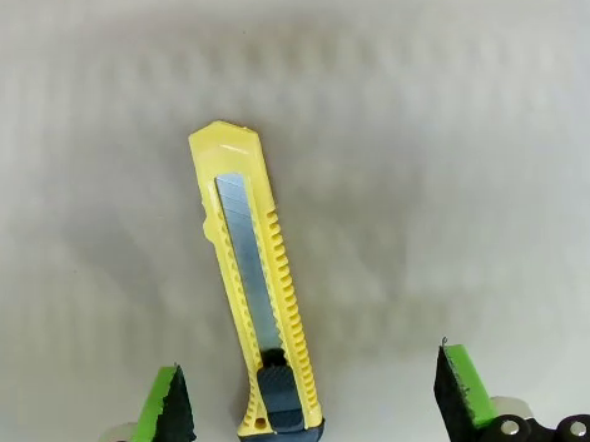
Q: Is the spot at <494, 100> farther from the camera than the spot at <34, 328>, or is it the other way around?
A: I'd go with the spot at <34, 328>.
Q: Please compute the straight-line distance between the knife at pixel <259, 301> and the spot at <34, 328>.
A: The distance is about 10.7 cm.
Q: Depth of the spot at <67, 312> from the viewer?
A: About 17.4 cm.
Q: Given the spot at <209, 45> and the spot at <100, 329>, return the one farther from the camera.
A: The spot at <100, 329> is deeper.
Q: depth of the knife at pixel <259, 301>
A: The depth is 16.4 cm.
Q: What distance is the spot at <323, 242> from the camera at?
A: Depth: 16.5 cm.
